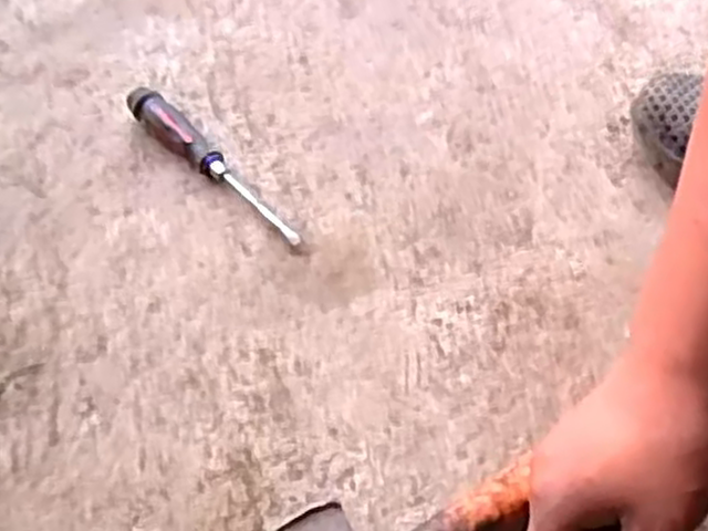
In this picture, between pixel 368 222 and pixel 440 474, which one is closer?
pixel 440 474

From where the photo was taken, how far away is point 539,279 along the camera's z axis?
0.582 metres

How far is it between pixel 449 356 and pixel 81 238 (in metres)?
0.265

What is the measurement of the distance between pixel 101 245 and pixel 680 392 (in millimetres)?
393

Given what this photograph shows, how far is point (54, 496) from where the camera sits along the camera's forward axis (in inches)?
19.77

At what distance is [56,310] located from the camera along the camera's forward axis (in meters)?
0.575

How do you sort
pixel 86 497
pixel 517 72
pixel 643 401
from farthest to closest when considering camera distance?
pixel 517 72 > pixel 86 497 > pixel 643 401

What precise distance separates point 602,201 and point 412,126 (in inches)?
6.04

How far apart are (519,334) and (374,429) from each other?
113mm

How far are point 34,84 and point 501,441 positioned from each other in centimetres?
45.4

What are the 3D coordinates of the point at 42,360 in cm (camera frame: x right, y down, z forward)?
(-19.3, 5.9, 55.4)

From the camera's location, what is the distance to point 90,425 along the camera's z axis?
0.528 meters

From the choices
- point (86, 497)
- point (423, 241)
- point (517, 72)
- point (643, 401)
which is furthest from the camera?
point (517, 72)

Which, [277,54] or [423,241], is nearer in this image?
[423,241]

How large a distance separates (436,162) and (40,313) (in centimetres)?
29.3

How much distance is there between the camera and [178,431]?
1.710ft

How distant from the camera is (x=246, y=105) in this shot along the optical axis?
0.683 meters

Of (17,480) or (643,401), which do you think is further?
(17,480)

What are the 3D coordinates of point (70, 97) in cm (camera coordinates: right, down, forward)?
(-21.9, -13.0, 69.0)

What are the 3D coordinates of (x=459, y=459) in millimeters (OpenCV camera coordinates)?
(61, 113, 510)

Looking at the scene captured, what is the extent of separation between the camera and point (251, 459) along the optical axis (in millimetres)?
511

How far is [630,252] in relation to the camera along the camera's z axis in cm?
59.5

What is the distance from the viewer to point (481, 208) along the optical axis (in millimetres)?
622
